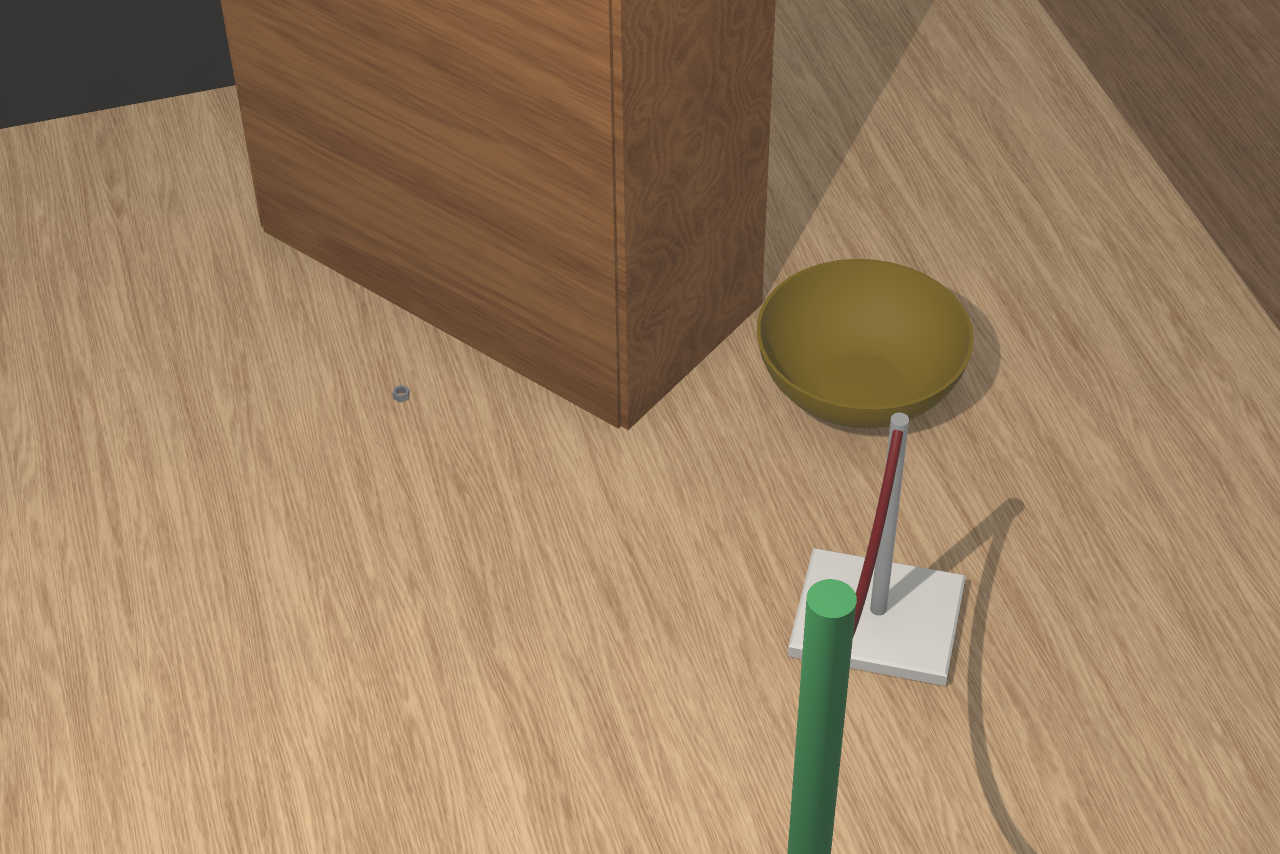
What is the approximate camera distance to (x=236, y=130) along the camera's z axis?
2.065 m

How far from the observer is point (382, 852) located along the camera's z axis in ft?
4.969

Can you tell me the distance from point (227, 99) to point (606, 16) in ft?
2.329

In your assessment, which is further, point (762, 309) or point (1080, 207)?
point (1080, 207)

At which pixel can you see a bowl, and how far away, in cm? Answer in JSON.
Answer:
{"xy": [864, 341], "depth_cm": 185.2}

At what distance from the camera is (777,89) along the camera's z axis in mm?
2102

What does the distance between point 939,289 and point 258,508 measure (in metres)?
0.588

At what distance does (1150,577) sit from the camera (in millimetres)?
1679

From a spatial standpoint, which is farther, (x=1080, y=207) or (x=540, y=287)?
(x=1080, y=207)

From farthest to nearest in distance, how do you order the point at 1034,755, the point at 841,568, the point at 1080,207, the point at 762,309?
the point at 1080,207 → the point at 762,309 → the point at 841,568 → the point at 1034,755

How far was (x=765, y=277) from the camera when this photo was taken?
1918mm

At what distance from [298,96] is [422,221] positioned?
14.6 centimetres

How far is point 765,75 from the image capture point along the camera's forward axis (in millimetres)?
1706

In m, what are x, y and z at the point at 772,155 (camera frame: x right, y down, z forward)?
(0.124, -0.254, 2.033)

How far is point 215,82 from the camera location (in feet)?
7.109

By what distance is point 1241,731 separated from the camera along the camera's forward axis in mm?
1579

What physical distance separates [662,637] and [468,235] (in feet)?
1.214

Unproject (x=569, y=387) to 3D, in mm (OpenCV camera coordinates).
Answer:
(-58, -33, 1802)
